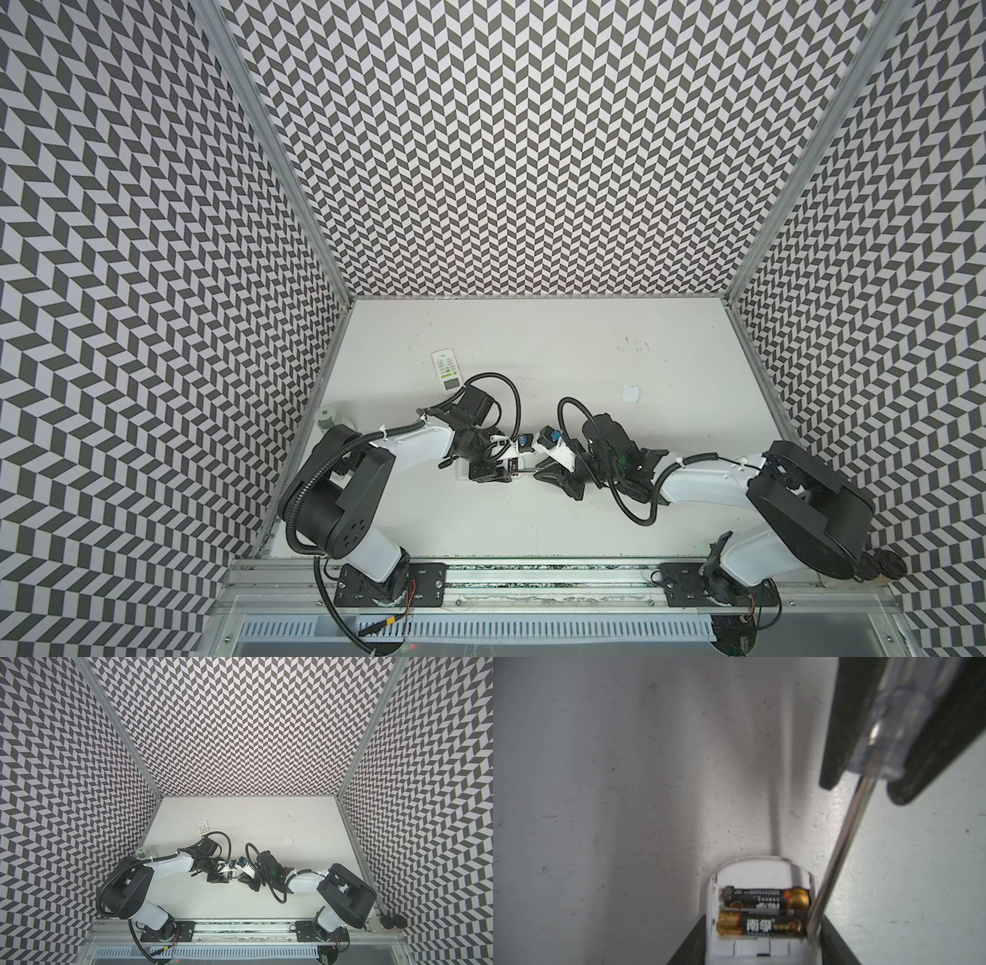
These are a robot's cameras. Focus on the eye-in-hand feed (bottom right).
**Tool frame: the white remote control at (759, 873)'s up/down offset from the tool axis? Give it in inches. Roughly is fine. Answer in a sentence.**
For the arm to point straight at the white remote control at (759, 873), its up/down shift in the gripper's own frame is 1 inch up.

**How far back from the lens is the white remote control at (759, 873)? Give it in inches. Roughly is fine. Answer in a sentence.**
The distance between the camera and the white remote control at (759, 873) comes out to 4 inches.

